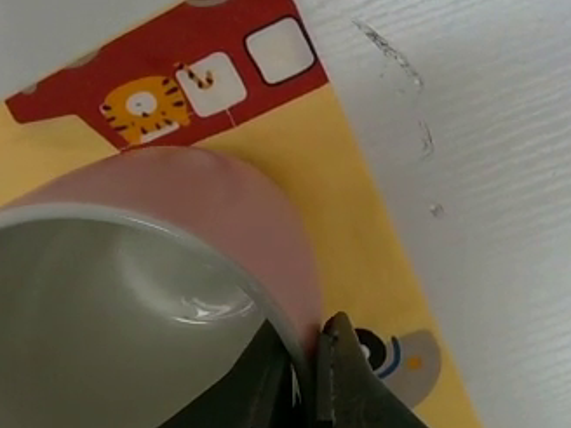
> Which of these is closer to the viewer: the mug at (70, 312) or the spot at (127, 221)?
the spot at (127, 221)
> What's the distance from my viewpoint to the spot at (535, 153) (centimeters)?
20.8 cm
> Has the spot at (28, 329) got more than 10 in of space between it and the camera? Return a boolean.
false
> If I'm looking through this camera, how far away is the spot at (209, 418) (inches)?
3.5 in
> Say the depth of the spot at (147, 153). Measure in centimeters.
20.7 cm
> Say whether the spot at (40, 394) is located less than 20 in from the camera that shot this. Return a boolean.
true
